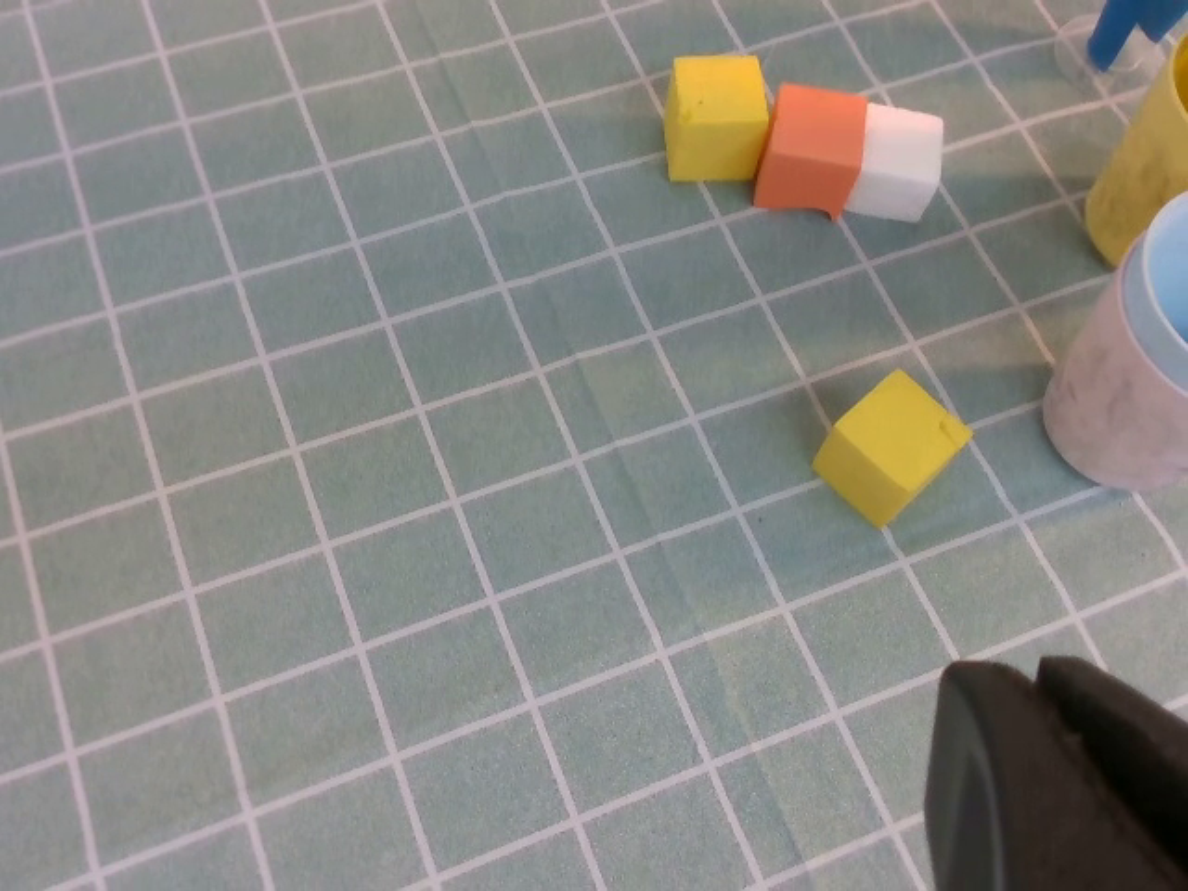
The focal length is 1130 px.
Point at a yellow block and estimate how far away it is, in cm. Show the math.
Position in the image: (893, 444)
Endpoints: (840, 495), (935, 401)
Span in the image = √((935 − 840)² + (495 − 401)²) = 134 px
Physical span ≈ 4.7 cm
Distance = focal length × physical span ÷ span in the image = 1130 × 4.7 ÷ 134 = 39.6 cm
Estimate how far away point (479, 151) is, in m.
0.484
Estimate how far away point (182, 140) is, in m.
0.478
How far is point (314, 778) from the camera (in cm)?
36.8
